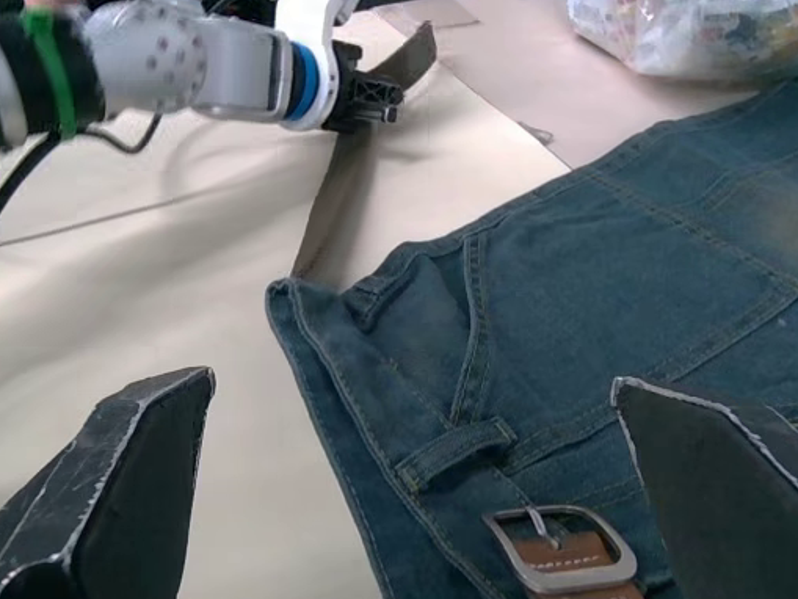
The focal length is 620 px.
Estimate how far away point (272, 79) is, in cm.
36.9
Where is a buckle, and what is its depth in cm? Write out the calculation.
Location: (571, 580)
Edges: (507, 556), (622, 539)
Apparent size = √((622 - 507)² + (556 - 539)²) = 116 px
Actual size ≈ 3.6 cm
Distance = focal length × actual size / apparent size = 620 × 3.6 / 116 = 19.2 cm
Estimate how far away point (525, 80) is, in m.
0.505
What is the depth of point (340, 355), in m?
0.279
